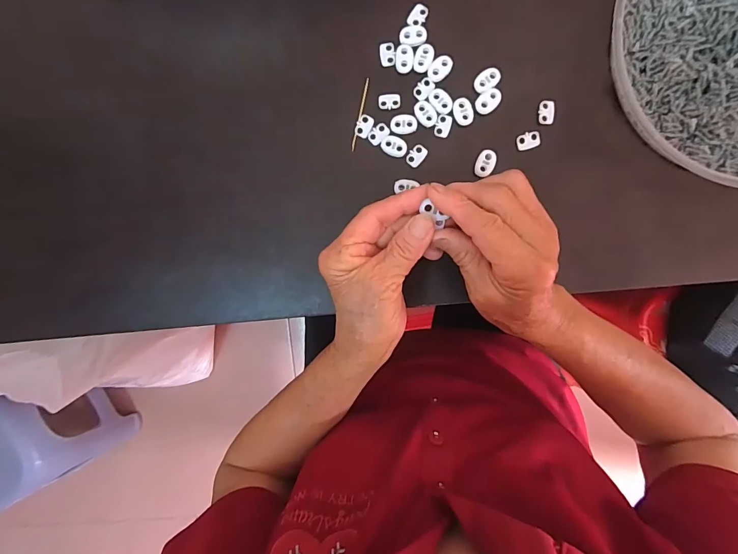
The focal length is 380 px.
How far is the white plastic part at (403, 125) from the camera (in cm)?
32.7
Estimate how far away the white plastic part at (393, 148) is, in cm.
33.0
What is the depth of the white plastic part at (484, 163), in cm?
32.4
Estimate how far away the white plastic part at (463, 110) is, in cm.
32.2
